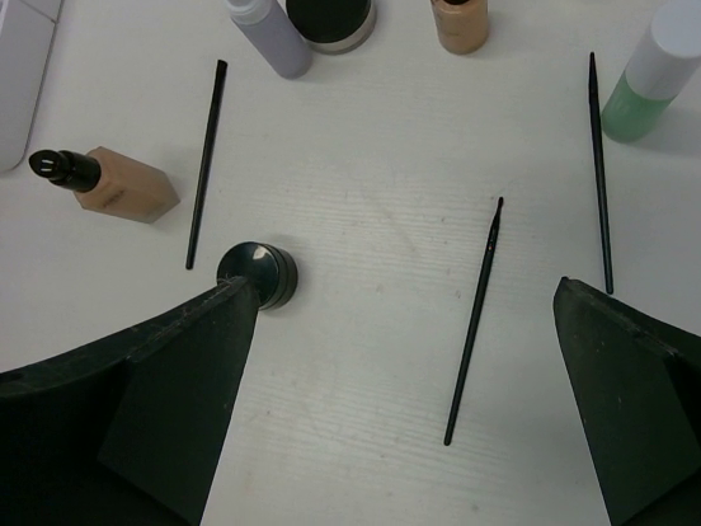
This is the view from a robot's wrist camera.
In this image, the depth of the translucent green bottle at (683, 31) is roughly 22 cm.
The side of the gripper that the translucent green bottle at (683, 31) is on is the right.
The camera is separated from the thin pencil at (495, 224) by 33 cm.
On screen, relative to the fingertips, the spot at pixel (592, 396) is lower.
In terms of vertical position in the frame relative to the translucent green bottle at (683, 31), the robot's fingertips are further down.
